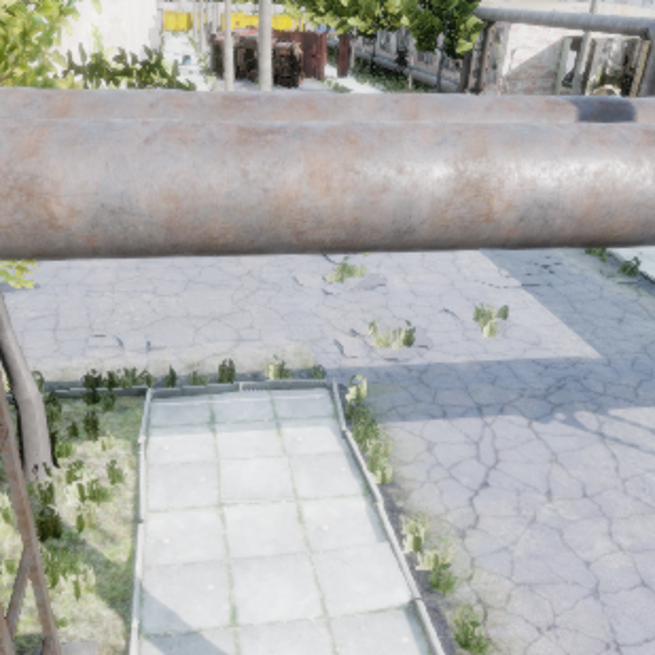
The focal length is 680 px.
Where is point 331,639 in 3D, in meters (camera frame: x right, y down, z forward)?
(0.04, 3.31, 6.89)

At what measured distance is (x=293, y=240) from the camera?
3.03 meters

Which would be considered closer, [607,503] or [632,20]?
[607,503]

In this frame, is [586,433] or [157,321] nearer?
[586,433]

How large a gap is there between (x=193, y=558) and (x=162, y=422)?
3045 mm

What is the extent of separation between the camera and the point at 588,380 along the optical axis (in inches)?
491

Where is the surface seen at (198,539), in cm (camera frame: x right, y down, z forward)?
(-161, 264, 811)

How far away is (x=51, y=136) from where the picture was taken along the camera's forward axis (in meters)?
2.75

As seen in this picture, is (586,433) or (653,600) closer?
(653,600)

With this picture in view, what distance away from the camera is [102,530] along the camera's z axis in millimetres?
8135

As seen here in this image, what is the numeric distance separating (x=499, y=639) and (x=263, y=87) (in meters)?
19.9

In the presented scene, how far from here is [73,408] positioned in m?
10.6

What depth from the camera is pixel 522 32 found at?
43.0 m

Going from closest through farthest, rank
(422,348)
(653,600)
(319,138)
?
(319,138)
(653,600)
(422,348)

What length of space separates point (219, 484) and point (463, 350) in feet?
19.9

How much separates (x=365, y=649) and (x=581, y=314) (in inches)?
412

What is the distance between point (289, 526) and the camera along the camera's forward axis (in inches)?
332

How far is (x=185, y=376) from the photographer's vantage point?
1177cm

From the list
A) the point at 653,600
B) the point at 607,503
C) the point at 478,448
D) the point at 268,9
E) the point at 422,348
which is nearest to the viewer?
the point at 653,600

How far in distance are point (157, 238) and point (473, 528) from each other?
22.8ft

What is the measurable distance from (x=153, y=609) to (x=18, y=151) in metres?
5.84

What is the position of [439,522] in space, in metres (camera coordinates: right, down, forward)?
(1.45, 2.56, 8.69)

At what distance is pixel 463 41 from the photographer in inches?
1605
